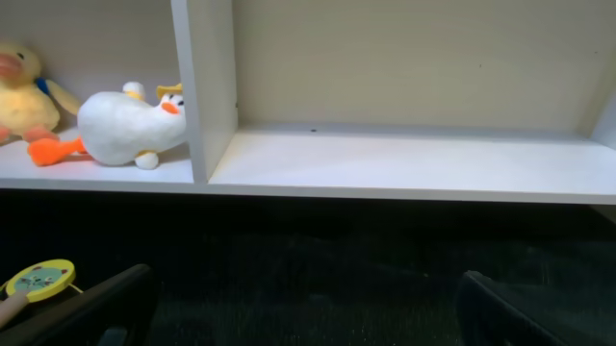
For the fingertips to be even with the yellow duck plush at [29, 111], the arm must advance 11.4 inches.
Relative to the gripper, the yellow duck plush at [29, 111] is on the left.
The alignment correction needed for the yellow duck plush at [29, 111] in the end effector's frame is 13.4 inches to the left and 1.5 inches down.
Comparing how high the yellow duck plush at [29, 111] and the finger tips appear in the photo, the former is higher.
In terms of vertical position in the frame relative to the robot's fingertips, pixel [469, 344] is further down.
